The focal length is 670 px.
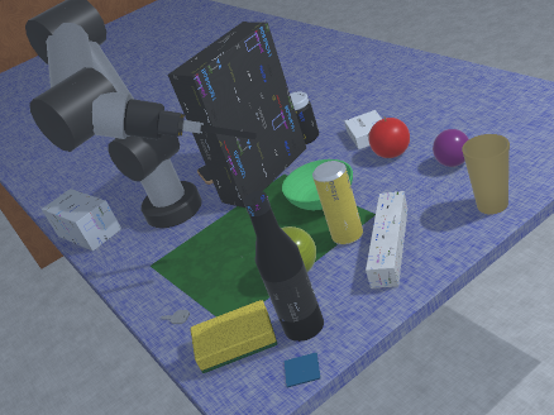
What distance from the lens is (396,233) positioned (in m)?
1.013

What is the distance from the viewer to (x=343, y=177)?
1.022m

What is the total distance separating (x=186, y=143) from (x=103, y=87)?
1.854 feet

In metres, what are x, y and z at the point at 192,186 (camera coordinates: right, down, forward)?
(-0.160, -0.040, 1.316)

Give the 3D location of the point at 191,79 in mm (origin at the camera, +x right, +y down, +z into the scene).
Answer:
(-138, -209, 1125)

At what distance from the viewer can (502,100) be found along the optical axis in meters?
1.312

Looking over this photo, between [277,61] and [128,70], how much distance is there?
0.914m

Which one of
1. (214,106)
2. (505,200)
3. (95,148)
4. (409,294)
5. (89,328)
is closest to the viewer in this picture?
(409,294)

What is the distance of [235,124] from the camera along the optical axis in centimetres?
121.1

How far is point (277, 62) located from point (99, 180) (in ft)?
1.692

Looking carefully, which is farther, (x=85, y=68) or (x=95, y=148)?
(x=95, y=148)

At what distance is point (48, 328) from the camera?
2370 mm

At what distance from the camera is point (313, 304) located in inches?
36.34

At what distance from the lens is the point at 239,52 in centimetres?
119.1

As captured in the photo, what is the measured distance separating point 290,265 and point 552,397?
39.77 inches

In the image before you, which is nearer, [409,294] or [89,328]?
[409,294]

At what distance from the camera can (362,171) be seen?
125.2cm
